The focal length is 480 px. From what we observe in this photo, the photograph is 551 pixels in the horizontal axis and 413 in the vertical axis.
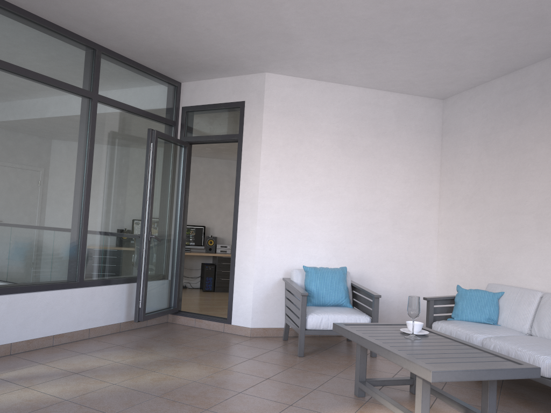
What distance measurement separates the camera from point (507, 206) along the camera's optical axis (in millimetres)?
4791

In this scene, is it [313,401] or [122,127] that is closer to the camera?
[313,401]

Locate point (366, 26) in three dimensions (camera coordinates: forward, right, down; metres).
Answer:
(3.99, 0.76, -1.51)

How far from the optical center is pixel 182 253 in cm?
580

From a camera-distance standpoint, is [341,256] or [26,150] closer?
[26,150]

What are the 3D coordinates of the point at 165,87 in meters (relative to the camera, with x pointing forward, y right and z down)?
(5.64, -1.29, -1.40)

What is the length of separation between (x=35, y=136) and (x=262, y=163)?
2.23m

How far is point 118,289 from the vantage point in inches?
196

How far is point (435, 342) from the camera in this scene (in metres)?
3.18

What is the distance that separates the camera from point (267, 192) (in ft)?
17.2

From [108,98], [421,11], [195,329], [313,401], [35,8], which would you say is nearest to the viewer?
[313,401]

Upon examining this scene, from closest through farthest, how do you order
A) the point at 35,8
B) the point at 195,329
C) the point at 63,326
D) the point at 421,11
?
the point at 421,11
the point at 35,8
the point at 63,326
the point at 195,329

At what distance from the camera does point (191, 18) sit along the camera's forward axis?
4024 mm

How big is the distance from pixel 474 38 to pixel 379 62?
3.15ft

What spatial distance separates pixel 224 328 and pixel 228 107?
98.6 inches

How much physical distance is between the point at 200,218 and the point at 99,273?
5.03 metres

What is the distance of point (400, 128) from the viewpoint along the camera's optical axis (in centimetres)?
575

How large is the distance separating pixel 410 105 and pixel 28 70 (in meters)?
4.13

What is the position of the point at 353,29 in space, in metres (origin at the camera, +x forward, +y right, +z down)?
(4.05, 0.66, -1.51)

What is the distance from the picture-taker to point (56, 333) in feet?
14.3

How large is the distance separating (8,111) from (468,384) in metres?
4.39

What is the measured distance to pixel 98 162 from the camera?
4795mm

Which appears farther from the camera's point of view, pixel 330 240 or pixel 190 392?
pixel 330 240
